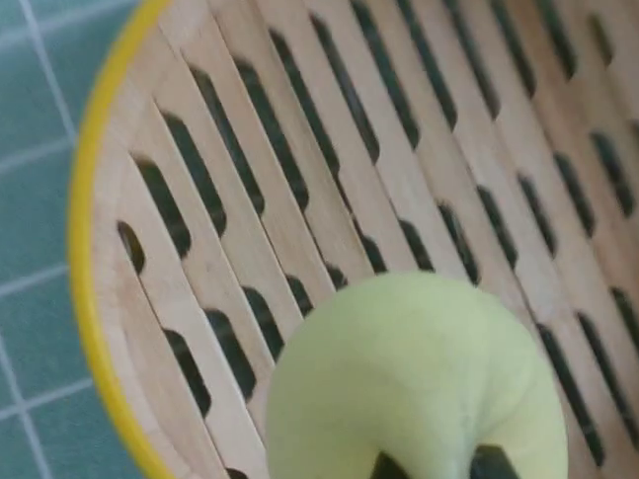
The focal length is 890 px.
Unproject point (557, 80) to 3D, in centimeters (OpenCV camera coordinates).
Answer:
(8.0, -5.3, 29.6)

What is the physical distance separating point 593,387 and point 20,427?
0.640 ft

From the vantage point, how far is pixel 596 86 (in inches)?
11.55

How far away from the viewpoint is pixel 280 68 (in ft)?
0.96

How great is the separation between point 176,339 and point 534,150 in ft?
0.43

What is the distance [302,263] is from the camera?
285 mm

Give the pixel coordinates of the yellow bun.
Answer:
(405, 378)

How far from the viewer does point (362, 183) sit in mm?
288

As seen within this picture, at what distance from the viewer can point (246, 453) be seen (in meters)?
0.28

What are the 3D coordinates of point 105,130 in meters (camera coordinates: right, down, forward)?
(-0.063, -0.032, 0.274)

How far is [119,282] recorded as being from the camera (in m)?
0.28

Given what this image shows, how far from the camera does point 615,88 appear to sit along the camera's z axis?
29.5 centimetres

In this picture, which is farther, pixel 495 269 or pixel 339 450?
pixel 495 269

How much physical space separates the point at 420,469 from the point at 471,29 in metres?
0.23

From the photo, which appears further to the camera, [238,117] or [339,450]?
[238,117]

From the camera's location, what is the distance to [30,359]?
318mm

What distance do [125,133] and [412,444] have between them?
0.662 ft
